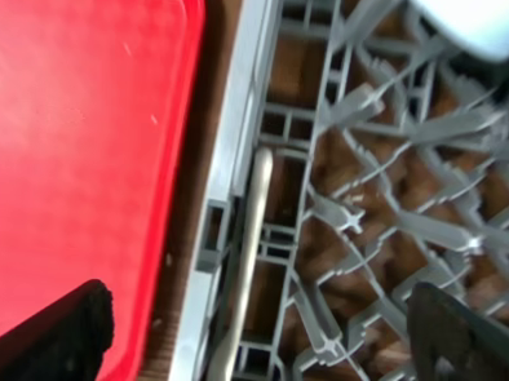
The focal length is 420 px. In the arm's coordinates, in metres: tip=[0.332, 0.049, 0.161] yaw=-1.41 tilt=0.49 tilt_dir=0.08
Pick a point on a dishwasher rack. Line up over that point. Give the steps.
Dishwasher rack: pixel (407, 102)
Spot straight below the gripper: (248, 224)
Gap right in the image ≈ 0.098 m
Gap up in the image ≈ 0.072 m
Image right, in the arm's axes = (cos(yaw), sin(yaw)) = (cos(-1.41), sin(-1.41)) = (0.160, -0.987)
Image up, in the arm's axes = (-sin(yaw), cos(yaw)) = (0.987, 0.160)
Move = gap right × image right + gap up × image up = 0.098 × (0.160, -0.987) + 0.072 × (0.987, 0.160) = (0.087, -0.085) m
Goal = tip + move = (0.332, 0.049) + (0.087, -0.085) = (0.419, -0.036) m
Distance to move = √(0.087² + (-0.085)²) = 0.122 m
Lined up before moving (within 0.02 m)? 0.122 ≥ 0.02, so no
